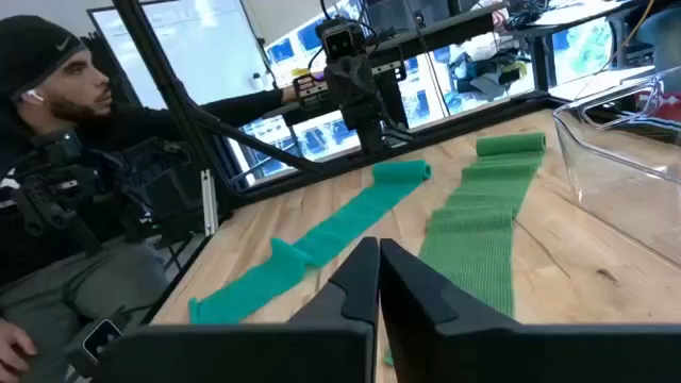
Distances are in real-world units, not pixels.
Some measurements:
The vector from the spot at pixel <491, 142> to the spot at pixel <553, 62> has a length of 278.6 cm.
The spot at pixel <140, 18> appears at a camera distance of 64.5 cm.
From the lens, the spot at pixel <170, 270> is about 60.6 cm away.
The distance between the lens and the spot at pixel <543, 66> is 254.1 cm.
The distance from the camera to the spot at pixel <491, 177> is 50.6 cm.
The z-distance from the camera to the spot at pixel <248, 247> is 57.9 cm.
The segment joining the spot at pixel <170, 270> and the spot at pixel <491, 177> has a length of 55.7 cm.
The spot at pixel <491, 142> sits 55.4 cm from the camera.
